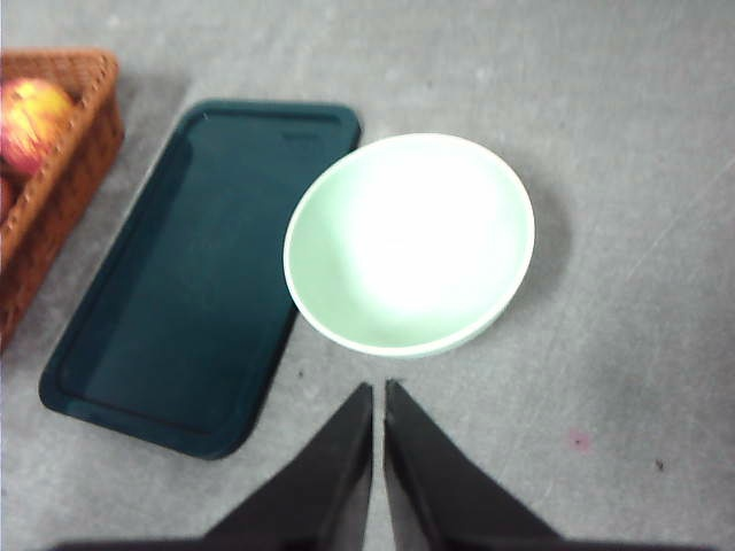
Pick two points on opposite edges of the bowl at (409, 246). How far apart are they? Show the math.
Real size ≈ 13.4 cm
Opposite edges: (285, 246), (532, 246)
Apparent size = 532 − 285 = 247 px
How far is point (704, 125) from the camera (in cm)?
32.5
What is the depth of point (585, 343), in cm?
28.4
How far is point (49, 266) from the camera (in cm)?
40.6
